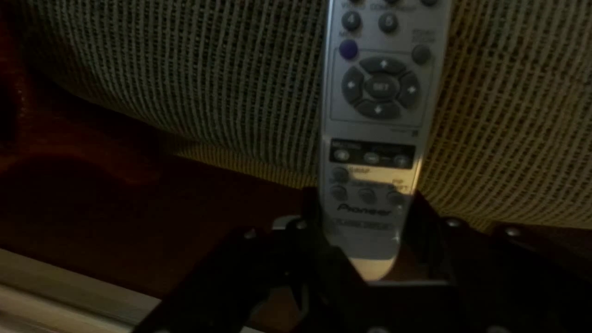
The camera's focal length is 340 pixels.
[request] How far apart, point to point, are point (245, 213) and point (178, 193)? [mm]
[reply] 87 millimeters or so.
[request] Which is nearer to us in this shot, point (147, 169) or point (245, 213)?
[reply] It looks like point (147, 169) is nearer.
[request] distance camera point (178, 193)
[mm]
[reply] About 418 millimeters.
